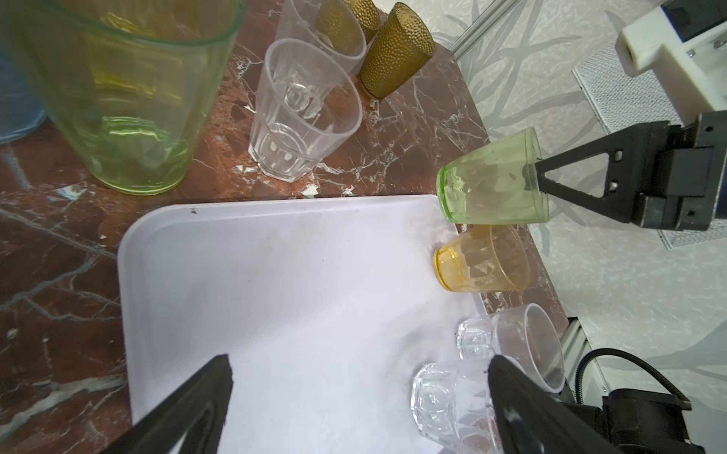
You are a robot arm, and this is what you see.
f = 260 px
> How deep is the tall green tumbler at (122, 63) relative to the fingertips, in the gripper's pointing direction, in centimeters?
4.0 centimeters.
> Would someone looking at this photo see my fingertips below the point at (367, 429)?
No.
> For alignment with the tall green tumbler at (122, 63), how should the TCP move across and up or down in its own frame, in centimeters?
Left: 8.3 centimeters and up: 9.5 centimeters.
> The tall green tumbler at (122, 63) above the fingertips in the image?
Yes.
